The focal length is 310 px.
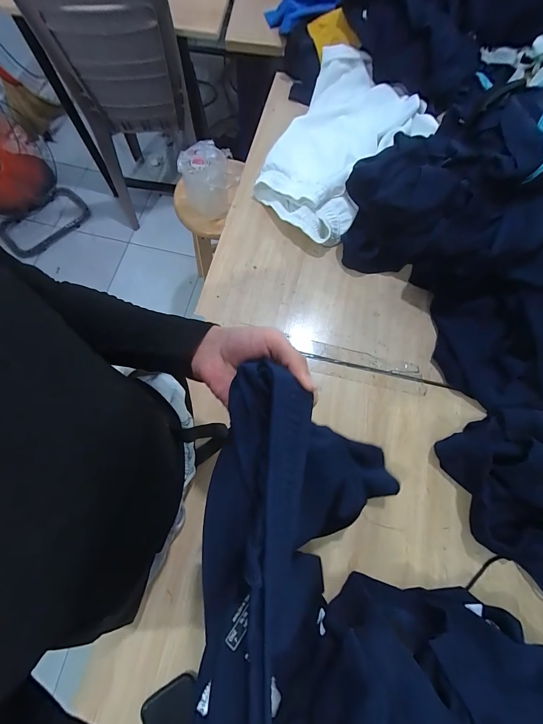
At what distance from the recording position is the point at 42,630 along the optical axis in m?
0.23

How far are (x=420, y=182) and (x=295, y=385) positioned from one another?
506 mm

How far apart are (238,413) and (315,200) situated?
52.5cm

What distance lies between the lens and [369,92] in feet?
2.48

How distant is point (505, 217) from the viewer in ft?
1.61

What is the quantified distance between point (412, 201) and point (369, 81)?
48.6 cm

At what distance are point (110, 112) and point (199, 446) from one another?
4.724 feet

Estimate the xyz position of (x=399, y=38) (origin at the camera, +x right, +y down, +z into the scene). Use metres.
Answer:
(0.310, -0.784, 0.742)

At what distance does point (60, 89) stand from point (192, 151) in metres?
0.90

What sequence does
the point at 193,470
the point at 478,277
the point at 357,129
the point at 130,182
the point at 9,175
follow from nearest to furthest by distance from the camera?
the point at 193,470 → the point at 478,277 → the point at 357,129 → the point at 9,175 → the point at 130,182

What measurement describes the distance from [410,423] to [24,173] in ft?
6.05

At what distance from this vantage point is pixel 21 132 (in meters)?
1.86

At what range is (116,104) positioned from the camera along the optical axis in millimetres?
1202

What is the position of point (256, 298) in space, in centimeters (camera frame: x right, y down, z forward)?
(-3.0, -12.9, 62.3)

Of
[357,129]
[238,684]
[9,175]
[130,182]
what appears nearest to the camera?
[238,684]

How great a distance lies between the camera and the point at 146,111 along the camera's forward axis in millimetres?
1234

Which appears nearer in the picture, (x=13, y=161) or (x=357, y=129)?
(x=357, y=129)

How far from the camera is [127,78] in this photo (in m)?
1.14

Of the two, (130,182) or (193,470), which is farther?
(130,182)

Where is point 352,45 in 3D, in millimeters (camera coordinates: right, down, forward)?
(206, -800, 774)

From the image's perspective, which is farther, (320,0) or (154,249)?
(154,249)

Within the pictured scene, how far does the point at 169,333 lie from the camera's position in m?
0.36

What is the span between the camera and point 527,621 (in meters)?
0.46
